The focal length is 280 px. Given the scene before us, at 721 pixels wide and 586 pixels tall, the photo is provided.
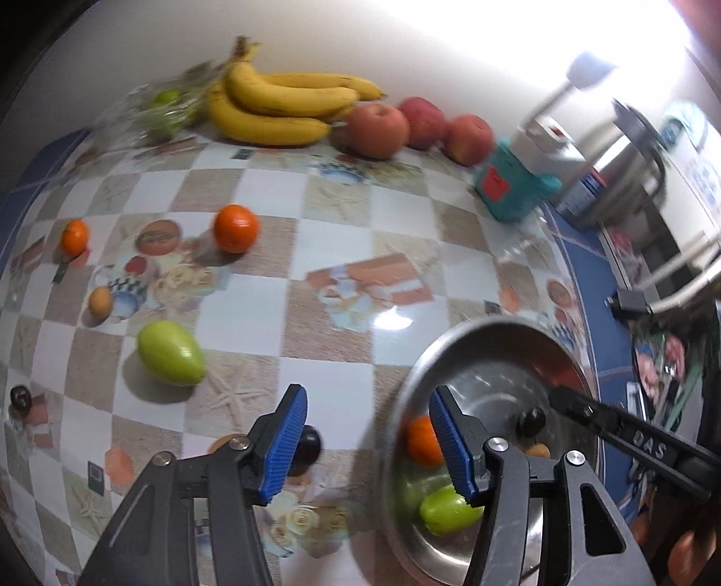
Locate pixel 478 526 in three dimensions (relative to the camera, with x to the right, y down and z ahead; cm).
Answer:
(9.2, 17.1, 16.5)

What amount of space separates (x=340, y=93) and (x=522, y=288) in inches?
11.76

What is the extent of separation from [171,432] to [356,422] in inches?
5.18

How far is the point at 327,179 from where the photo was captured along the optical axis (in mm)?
255

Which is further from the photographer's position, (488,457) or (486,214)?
(486,214)

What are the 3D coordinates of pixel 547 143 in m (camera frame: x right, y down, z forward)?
(0.180, -0.172, 0.189)

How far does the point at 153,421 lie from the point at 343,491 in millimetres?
141

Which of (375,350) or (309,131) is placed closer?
(375,350)

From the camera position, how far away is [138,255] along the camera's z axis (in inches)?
7.03

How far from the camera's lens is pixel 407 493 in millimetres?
163

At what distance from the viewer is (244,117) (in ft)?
0.750

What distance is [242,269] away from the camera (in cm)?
20.0

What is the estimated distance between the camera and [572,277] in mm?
312

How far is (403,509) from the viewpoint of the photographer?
0.508 feet

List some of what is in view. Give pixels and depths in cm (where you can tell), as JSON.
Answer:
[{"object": "small tan fruit", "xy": [100, 302]}, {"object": "steel bowl", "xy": [477, 328], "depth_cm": 19.5}, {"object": "checkered desk", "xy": [334, 253], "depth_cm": 22.5}, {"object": "dark plum", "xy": [310, 443], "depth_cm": 14.8}, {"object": "small brown fruit", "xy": [536, 450]}, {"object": "green mango", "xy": [445, 510], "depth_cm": 13.9}]

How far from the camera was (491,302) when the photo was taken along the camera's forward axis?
0.246 m

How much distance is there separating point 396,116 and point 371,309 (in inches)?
8.64

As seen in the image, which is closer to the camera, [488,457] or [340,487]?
[488,457]
